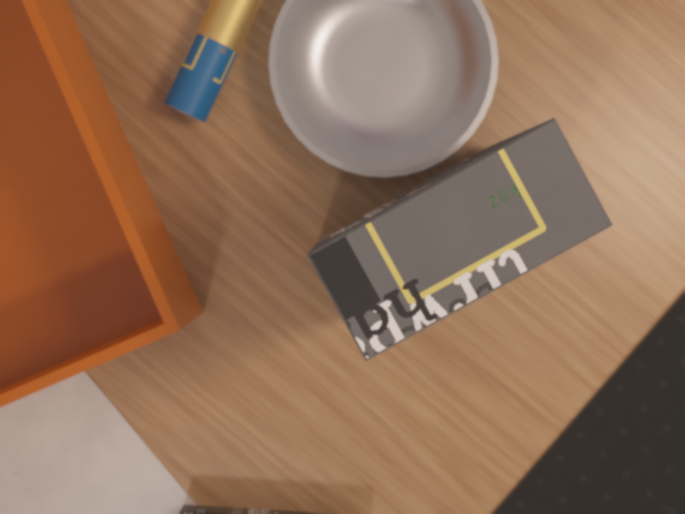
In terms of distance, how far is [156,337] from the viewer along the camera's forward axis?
0.440 meters

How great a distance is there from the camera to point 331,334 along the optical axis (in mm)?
516

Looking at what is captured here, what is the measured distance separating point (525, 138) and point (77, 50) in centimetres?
22.6

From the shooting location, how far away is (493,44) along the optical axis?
0.489m

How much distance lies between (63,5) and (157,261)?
133 millimetres

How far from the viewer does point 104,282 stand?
511 millimetres

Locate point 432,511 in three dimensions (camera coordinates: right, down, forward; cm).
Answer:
(4.3, 12.2, 52.0)

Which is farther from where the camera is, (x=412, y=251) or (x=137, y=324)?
(x=137, y=324)

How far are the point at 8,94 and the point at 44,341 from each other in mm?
117

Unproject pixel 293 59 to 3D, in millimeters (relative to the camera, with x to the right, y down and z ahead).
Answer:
(-23, -91, 499)

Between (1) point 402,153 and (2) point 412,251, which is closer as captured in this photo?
(2) point 412,251

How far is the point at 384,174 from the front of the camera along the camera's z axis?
492mm

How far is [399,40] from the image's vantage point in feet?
1.661

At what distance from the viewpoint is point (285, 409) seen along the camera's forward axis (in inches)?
20.37

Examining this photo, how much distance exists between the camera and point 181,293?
480mm

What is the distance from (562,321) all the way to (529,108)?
102mm

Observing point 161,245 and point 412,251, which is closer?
point 412,251
